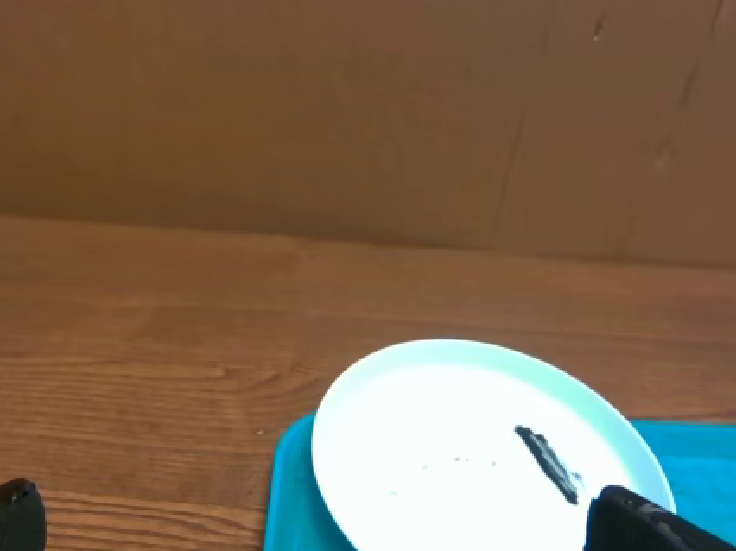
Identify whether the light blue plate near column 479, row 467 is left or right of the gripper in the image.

right

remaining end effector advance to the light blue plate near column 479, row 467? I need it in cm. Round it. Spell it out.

seventeen centimetres

